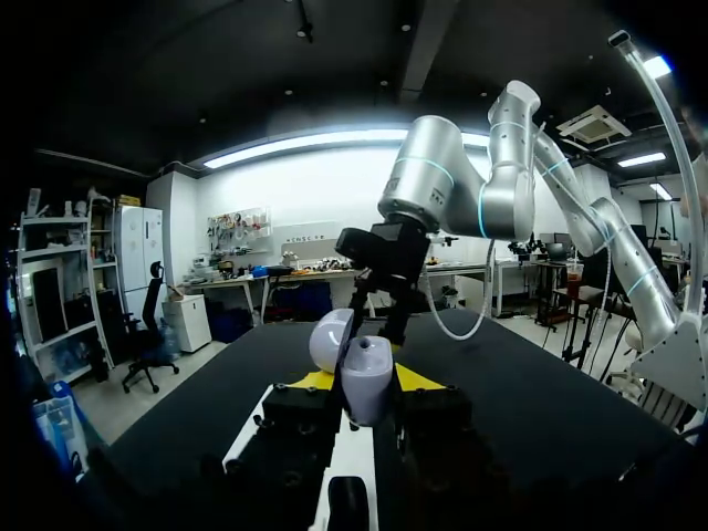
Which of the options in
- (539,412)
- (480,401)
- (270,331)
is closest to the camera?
(539,412)

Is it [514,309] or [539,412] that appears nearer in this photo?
[539,412]

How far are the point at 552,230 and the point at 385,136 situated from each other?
309.0 centimetres

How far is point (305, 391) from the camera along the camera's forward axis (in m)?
0.083

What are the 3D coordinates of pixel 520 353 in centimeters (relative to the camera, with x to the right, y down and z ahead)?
(28.9, 14.4, 36.6)

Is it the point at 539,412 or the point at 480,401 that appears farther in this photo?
the point at 480,401

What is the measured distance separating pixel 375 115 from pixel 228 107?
212.3 centimetres

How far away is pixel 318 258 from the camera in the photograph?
9.857ft

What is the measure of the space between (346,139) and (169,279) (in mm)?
3131

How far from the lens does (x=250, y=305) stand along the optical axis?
2.550m

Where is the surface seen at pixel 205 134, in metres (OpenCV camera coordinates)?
(-2.515, -2.196, 2.370)

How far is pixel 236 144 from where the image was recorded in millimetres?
2457

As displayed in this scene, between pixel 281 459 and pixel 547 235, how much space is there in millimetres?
4149

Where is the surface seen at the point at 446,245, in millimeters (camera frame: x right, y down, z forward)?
(882, -389, 2600)

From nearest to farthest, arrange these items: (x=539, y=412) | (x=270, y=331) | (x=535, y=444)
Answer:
1. (x=535, y=444)
2. (x=539, y=412)
3. (x=270, y=331)

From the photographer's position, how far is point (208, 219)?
2968 millimetres

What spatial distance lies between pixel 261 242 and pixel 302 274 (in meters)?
1.013

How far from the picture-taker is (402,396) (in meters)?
0.083

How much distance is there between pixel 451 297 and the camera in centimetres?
285.6

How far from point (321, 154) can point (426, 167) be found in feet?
10.695

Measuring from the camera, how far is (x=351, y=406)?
0.327 feet

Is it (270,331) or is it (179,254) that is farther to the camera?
(179,254)

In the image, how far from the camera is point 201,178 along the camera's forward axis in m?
2.943
